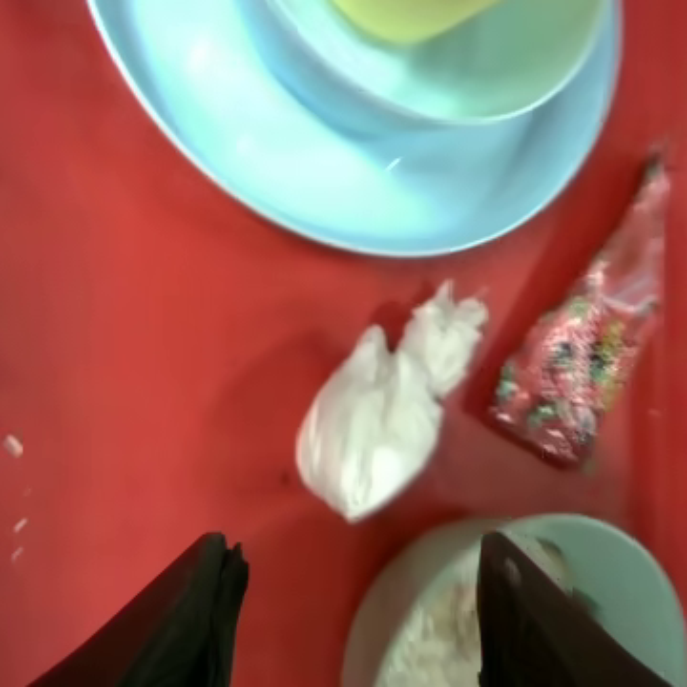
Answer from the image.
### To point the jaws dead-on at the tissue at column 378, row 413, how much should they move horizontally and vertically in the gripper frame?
right 0.6cm, down 2.4cm

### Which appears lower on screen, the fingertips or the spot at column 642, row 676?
the spot at column 642, row 676

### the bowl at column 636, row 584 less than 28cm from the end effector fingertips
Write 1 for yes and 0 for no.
1

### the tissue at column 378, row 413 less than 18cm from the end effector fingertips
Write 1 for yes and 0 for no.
1

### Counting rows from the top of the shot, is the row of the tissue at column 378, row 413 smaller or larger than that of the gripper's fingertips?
smaller

